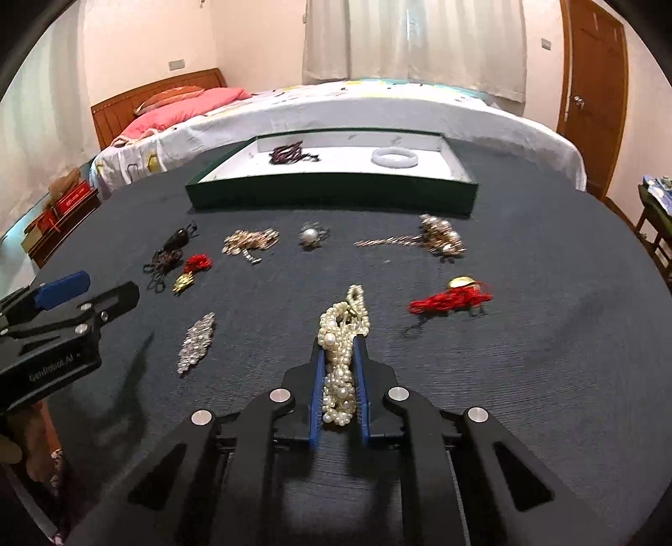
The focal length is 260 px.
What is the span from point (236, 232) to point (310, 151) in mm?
239

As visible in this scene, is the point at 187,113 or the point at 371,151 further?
the point at 187,113

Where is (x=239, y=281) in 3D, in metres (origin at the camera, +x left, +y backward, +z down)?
(0.075, -0.183, 0.000)

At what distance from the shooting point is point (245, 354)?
13.9cm

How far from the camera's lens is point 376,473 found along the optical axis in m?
0.09

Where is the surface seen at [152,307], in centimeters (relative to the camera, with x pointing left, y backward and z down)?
(15.2, -16.9, 2.1)

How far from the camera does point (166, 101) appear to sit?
92.6 cm

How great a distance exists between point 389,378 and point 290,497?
74 mm

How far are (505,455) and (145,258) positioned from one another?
31.4cm

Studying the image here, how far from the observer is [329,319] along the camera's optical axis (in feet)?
0.43

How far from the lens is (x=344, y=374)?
11.2cm

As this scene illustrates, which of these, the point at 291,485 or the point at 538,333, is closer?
the point at 291,485

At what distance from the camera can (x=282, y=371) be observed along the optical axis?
0.429 ft

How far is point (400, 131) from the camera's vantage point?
1.164 ft

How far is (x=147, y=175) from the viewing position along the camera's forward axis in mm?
744

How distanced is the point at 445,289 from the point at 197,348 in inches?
6.49

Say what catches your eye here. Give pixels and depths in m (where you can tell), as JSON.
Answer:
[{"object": "green tray", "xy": [331, 197], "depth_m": 0.243}, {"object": "red tassel charm", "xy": [451, 298], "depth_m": 0.147}, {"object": "dark bead string", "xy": [290, 153]}, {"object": "gold chain", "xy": [250, 241]}, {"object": "white bangle", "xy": [395, 156]}, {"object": "bunched pearl necklace", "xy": [342, 335]}]

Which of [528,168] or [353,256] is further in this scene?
[528,168]
